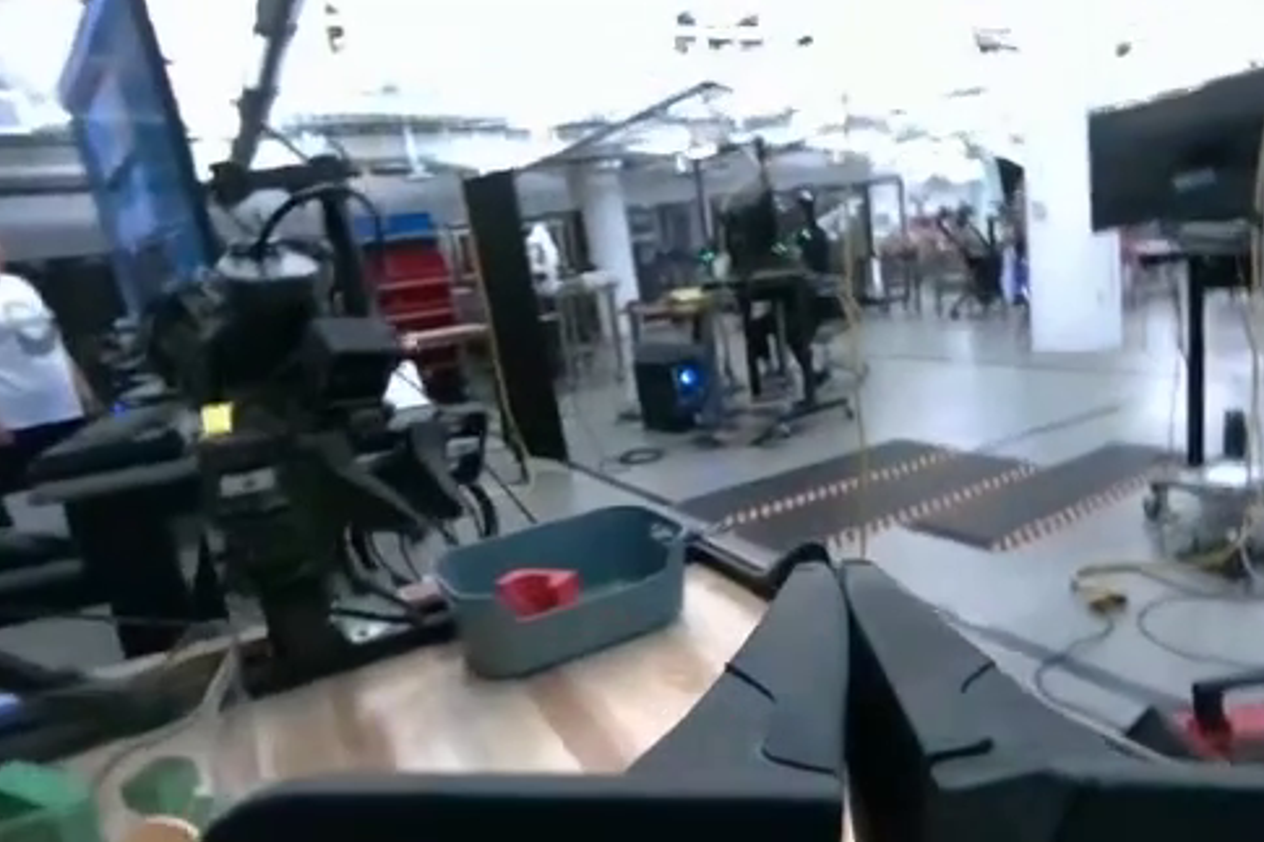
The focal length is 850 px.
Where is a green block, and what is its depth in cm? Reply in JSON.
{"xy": [160, 791], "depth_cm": 53.9}
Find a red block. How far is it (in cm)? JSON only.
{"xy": [535, 587], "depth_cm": 71.4}
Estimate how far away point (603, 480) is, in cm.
485.3
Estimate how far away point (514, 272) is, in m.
5.144
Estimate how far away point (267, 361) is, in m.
0.550
